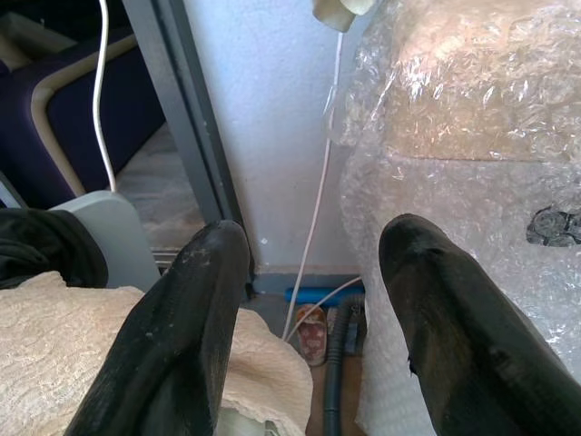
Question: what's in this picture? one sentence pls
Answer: Two black gripper fingers reach into a cluttered corner with a beige textured cloth on the left, a bubble-wrapped item on the right, and a white cable hanging down a pale wall.

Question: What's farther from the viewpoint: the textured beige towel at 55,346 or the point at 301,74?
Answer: Farther: the point at 301,74

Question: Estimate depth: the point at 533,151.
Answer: It's 14.3 cm away.

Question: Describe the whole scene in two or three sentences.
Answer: The view is from a gripper with two black fingers, pointed at a cluttered spot by a pale wall with a dark grey frame. A crinkled beige cloth lies at the lower left next to some dark fabric, and something wrapped in clear bubble wrap fills the right side. Between the fingers, a thin white cable runs down to the floor, where there's a dark hose and a patterned reddish object.

